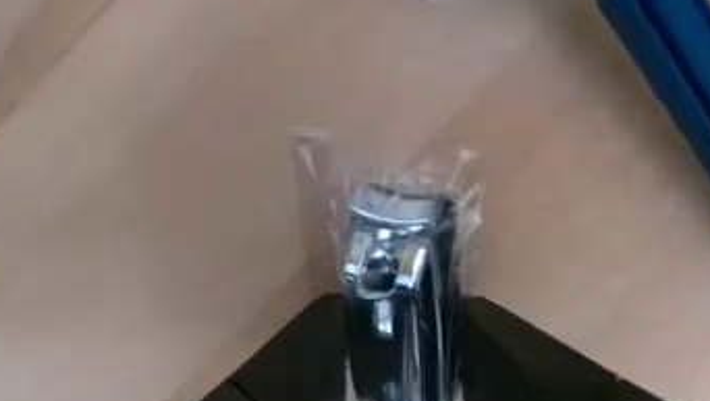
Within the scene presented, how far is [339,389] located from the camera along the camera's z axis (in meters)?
0.090

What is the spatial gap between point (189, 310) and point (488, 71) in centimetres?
5.7

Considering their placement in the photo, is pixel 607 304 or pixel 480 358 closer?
pixel 480 358

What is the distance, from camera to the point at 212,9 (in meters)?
0.090

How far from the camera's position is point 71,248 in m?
0.097

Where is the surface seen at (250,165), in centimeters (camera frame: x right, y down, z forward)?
(-1.5, -0.5, 9.6)

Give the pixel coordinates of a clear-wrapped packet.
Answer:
[393,252]

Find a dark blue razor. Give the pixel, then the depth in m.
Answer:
[669, 65], 0.089 m

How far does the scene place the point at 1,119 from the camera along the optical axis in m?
0.090

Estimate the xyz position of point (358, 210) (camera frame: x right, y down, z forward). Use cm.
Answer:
(0.0, 0.1, 9.5)

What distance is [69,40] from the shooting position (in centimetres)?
8.8

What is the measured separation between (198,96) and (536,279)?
0.060m

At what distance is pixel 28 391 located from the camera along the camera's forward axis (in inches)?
4.02

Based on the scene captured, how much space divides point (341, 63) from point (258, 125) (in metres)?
0.015

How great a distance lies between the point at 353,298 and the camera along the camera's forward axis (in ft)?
0.308

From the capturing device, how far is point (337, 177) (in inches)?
3.89
